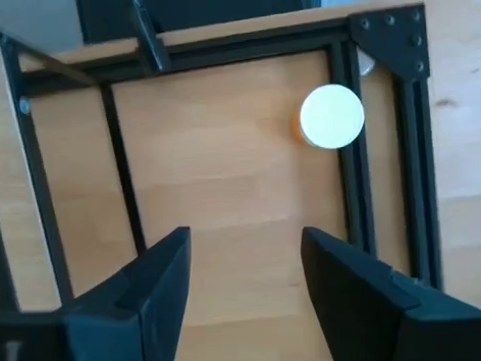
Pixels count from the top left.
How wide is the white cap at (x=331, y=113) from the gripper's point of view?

4.5 cm

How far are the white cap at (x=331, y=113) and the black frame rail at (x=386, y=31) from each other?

9.7 cm

